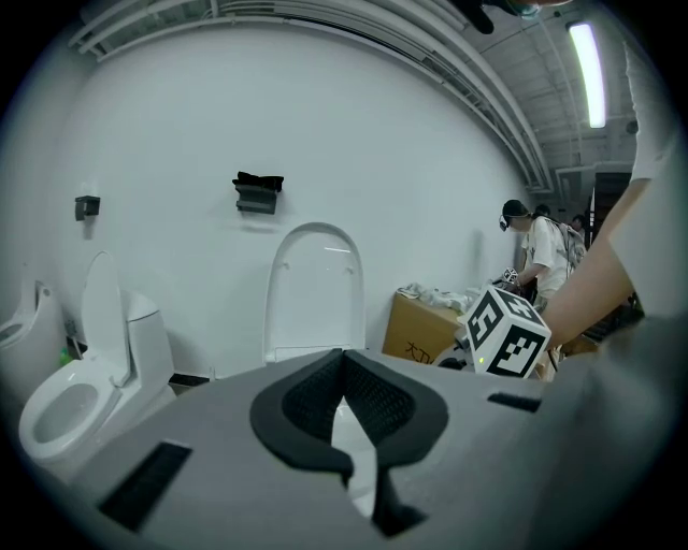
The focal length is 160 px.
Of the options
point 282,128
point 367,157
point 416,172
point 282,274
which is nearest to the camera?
point 282,274

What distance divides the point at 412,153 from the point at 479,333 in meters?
1.163

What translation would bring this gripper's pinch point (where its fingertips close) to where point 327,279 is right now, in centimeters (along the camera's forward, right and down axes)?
(52.1, -6.1, -2.1)

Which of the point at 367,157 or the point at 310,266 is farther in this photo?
the point at 367,157

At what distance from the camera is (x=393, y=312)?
3.183 ft

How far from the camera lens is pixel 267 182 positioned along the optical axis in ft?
1.857

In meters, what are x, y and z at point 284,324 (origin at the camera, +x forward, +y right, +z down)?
(0.571, -0.211, 0.200)

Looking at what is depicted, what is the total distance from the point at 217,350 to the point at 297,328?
541 mm

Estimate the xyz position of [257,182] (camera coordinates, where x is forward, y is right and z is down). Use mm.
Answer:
(560, -335, -361)

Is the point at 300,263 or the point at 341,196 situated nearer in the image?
the point at 300,263

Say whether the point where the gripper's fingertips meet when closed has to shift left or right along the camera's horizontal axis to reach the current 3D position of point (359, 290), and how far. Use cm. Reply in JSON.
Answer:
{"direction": "right", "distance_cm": 6.8}

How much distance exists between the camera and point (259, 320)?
74.2cm

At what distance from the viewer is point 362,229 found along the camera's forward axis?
2.758 ft

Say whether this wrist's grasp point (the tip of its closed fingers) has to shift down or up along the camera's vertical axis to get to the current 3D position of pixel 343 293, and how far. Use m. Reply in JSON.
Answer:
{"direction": "down", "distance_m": 0.036}

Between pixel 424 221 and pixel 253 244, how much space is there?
1004 millimetres

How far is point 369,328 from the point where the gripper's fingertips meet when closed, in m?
0.904

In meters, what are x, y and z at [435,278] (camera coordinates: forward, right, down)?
(1.065, 0.683, 0.051)

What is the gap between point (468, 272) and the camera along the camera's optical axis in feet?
3.902

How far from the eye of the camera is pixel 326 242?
0.633 meters

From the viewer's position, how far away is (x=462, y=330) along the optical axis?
178 mm

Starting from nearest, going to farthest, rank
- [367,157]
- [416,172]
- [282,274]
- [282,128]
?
[282,274]
[282,128]
[367,157]
[416,172]

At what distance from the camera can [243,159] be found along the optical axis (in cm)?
60.8

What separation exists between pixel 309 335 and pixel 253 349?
40.7cm

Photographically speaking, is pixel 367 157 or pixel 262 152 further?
pixel 367 157

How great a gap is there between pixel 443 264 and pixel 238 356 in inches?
56.67

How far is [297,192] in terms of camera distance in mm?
713

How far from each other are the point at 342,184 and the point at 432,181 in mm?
674
